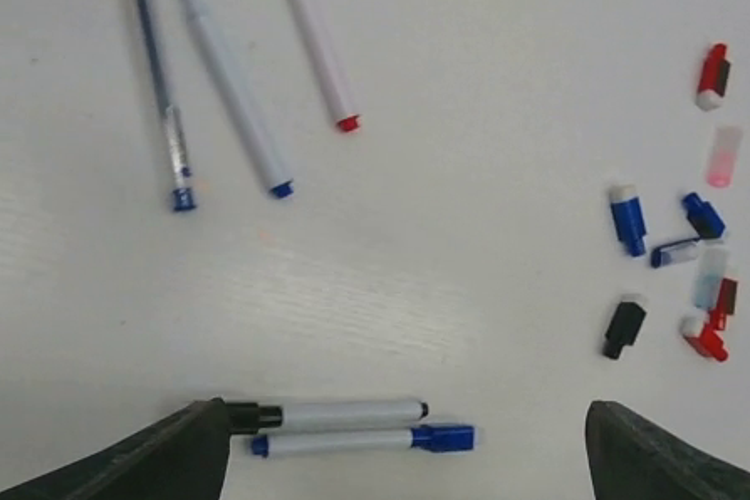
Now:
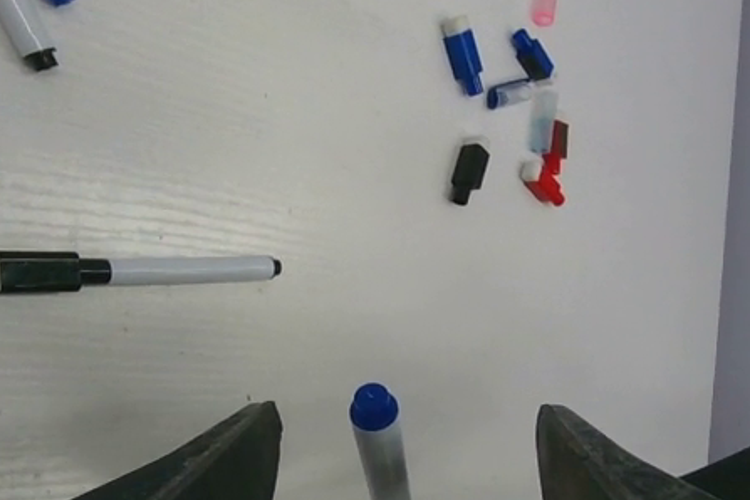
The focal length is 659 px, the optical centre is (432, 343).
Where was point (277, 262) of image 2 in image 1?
[425, 405]
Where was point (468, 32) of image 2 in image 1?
[635, 200]
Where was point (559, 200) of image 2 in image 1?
[722, 355]
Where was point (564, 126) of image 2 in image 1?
[733, 283]
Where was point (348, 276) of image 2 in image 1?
[491, 423]
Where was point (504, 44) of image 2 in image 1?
[674, 206]
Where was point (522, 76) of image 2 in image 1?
[692, 236]
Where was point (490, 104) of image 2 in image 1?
[654, 264]
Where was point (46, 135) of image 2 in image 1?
[252, 298]
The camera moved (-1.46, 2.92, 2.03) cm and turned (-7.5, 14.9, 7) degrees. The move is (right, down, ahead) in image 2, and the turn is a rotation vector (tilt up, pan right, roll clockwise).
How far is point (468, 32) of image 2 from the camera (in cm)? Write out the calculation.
Same point in image 1: (635, 200)
Lens distortion: small
Corrected for the turn = (635, 200) rotated by (7.5, -14.9, -7) degrees = (438, 101)
Shift in y = 101 - 32 = 69 px
Pixels from centre = 101 - 343 = -242 px
Depth = (focal length · move down - pixels from centre · move ahead) / shift = (659 · 2.92 - (-242) · 2.03) / 69 = (1924.28 - (-491.26)) / 69 = 2415.54 / 69 = 35.0 cm
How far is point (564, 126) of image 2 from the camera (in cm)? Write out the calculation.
Same point in image 1: (733, 283)
Lens distortion: small
Corrected for the turn = (733, 283) rotated by (7.5, -14.9, -7) degrees = (535, 178)
Shift in y = 178 - 126 = 52 px
Pixels from centre = 178 - 343 = -165 px
Depth = (focal length · move down - pixels from centre · move ahead) / shift = (659 · 2.92 - (-165) · 2.03) / 52 = (1924.28 - (-334.95)) / 52 = 2259.23 / 52 = 43.4 cm
